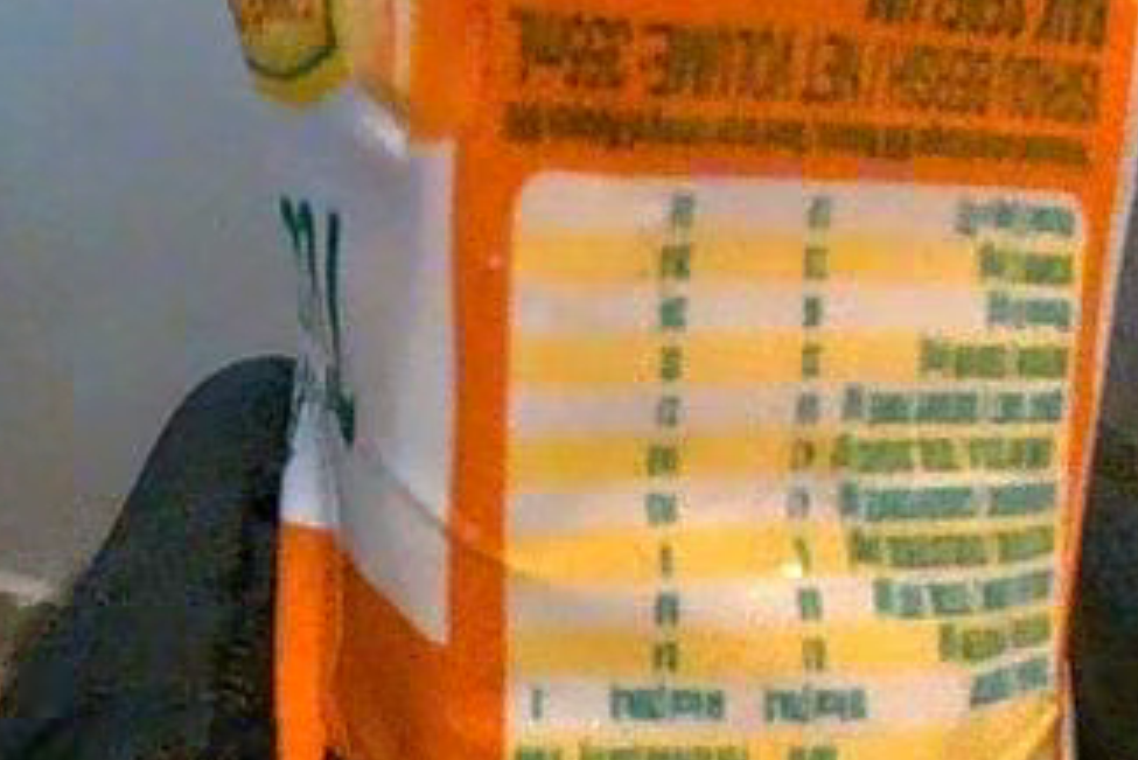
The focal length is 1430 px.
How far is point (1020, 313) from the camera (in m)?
0.06
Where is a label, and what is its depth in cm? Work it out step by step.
Pixel: (789, 397)
Edges: (514, 579), (1057, 594)
Size in pixels = √((1057 − 514)² + (594 − 579)²) = 543 px
Physical size ≈ 2.4 cm
Distance from the camera = focal length × physical size / size in pixels = 1430 × 2.4 / 543 = 6.3 cm
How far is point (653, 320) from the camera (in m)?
0.06
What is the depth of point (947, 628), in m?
0.06
